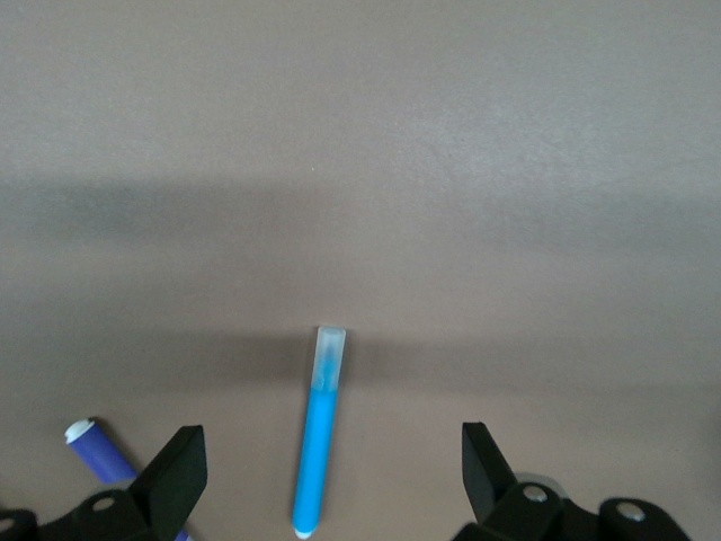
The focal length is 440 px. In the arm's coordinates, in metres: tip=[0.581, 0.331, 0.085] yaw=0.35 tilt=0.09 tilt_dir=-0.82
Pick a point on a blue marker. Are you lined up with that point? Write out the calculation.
Blue marker: pixel (331, 337)
Where the gripper would land: (337, 352)
Error right in the image ≈ -0.004 m
Error up in the image ≈ 0.008 m
Image right, in the arm's axes = (cos(yaw), sin(yaw)) = (cos(0.35), sin(0.35)) = (0.939, 0.343)
Image up, in the arm's axes = (-sin(yaw), cos(yaw)) = (-0.343, 0.939)
Move = error right * image right + error up * image up = -0.004 * (0.939, 0.343) + 0.008 * (-0.343, 0.939) = (-0.007, 0.006) m
Goal = tip + move = (0.581, 0.331) + (-0.007, 0.006) = (0.574, 0.337) m
Distance to move = sqrt((-0.007)^2 + 0.006^2) = 0.009 m
Lined up (within 0.02 m)? 0.009 < 0.02, so yes
